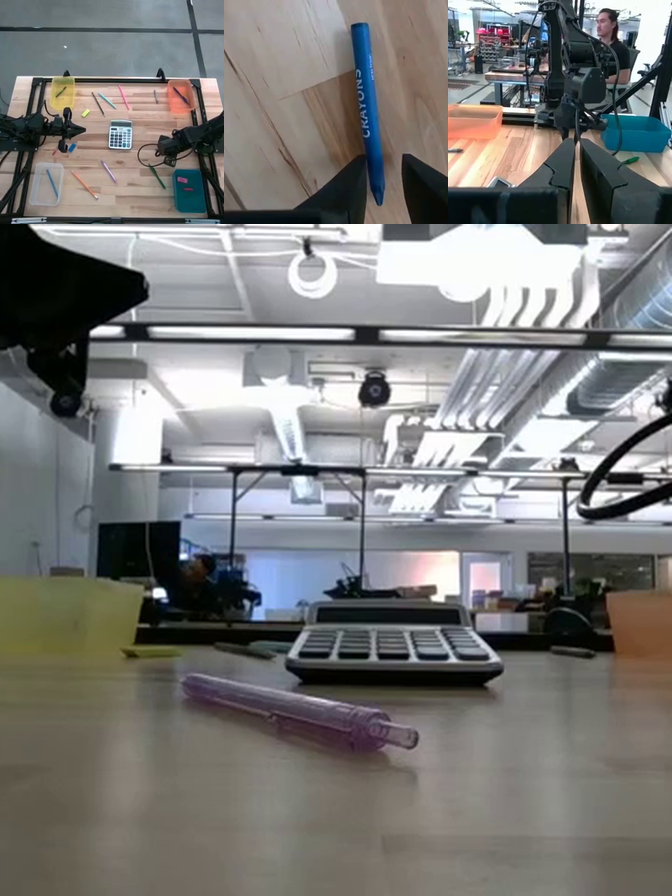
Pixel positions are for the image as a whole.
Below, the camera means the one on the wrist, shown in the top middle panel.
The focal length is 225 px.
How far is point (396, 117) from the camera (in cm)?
10.9
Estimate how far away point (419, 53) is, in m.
0.101
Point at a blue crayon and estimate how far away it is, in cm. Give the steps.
Location: (367, 104)
Edge pixels: (359, 23), (378, 205)
Span in the image = √((378 − 359)² + (205 − 23)²) = 183 px
Physical span ≈ 8.5 cm
Depth = focal length × physical span / span in the image = 225 × 8.5 / 183 = 10.5 cm
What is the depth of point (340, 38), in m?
0.101
